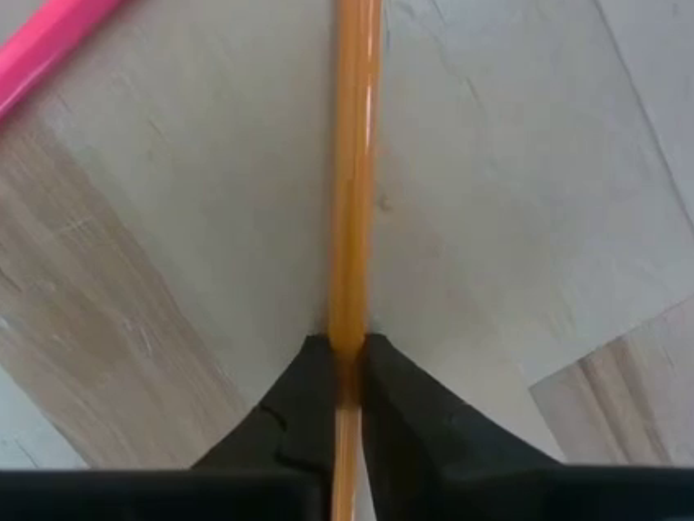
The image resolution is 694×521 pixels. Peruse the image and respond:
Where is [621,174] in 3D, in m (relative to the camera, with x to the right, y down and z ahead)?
(0.046, -0.015, 0.096)

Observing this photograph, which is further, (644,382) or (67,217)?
(644,382)

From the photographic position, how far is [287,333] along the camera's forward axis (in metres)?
0.10

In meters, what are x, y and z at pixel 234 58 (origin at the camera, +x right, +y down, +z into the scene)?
(-0.017, -0.031, 0.080)

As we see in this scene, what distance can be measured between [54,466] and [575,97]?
11.5 cm

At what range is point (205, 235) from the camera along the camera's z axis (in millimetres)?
88

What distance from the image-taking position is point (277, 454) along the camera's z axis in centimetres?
6.1

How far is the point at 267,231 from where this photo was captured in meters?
0.09

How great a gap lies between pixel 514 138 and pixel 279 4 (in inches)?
1.71

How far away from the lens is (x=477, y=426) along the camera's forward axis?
0.232 ft

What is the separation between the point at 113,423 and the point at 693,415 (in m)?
0.12

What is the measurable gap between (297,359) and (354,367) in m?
0.01

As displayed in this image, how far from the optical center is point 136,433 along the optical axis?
0.10 metres

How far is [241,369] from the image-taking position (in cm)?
9.6

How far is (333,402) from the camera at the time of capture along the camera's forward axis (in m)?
0.08

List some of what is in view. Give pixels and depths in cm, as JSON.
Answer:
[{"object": "orange pencil", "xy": [349, 166], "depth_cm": 8.8}]

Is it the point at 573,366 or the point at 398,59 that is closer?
the point at 398,59
